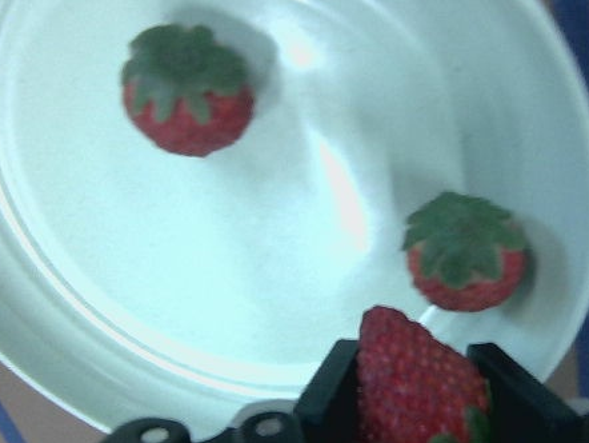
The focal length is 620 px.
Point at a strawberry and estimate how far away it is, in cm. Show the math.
Location: (185, 90)
Edge pixels: (187, 28), (187, 155)
Apparent size = 155 - 28 = 127 px
True size ≈ 3.2 cm
Distance = focal length × true size / apparent size = 620 × 3.2 / 127 = 15.6 cm
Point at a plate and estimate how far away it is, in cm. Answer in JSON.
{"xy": [144, 280], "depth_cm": 20.8}
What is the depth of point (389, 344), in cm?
13.0
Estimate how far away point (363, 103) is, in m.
0.167
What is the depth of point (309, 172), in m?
0.180
